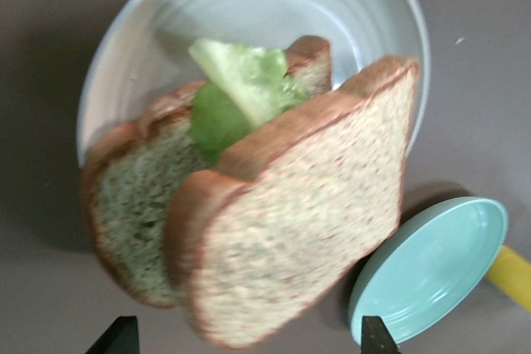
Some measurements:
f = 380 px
Measured across, the bread slice located at (298, 200) comes to 11.0 cm.
